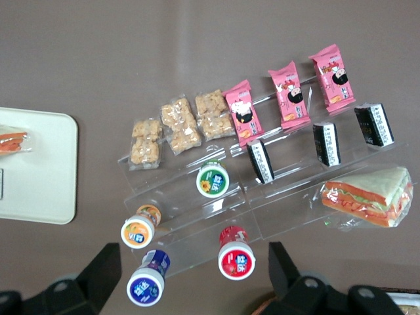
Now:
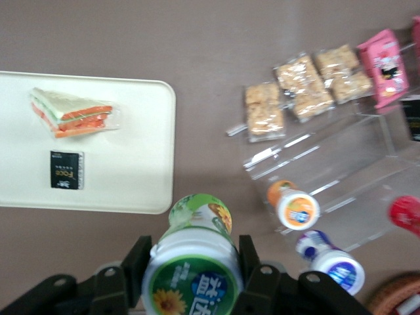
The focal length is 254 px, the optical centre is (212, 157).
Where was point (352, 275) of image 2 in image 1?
[155, 290]
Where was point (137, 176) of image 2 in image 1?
[47, 192]
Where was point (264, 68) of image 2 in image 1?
[153, 105]
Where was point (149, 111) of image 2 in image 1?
[57, 138]
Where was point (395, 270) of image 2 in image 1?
[272, 288]
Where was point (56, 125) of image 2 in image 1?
out of view
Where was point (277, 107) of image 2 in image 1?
[156, 141]
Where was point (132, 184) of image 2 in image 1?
[43, 197]
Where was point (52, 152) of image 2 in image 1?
out of view
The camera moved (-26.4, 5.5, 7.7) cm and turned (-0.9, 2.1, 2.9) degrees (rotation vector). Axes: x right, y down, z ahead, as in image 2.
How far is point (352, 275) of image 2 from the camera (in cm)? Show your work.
In image 1: (155, 290)
Lens distortion: small
Corrected for the turn = (155, 290) rotated by (0.9, -2.1, -2.9) degrees = (152, 289)
Shift in x = 152 − 352 = -200 px
Pixels from centre = 152 − 212 = -60 px
Depth = (focal length × move right − pixels from centre × move ahead) ÷ shift = (254 × (-26.4) − (-60) × 7.7) ÷ (-200) = (-6705.6 − (-462)) ÷ (-200) = -6243.6 ÷ (-200) = 31.2 cm
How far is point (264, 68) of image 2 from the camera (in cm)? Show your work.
In image 1: (153, 105)
Lens distortion: small
Corrected for the turn = (153, 105) rotated by (0.9, -2.1, -2.9) degrees = (140, 104)
Shift in x = 140 − 264 = -124 px
Pixels from centre = 140 − 212 = -72 px
Depth = (focal length × move right − pixels from centre × move ahead) ÷ shift = (254 × (-26.4) − (-72) × 7.7) ÷ (-124) = (-6705.6 − (-554.4)) ÷ (-124) = -6151.2 ÷ (-124) = 49.6 cm
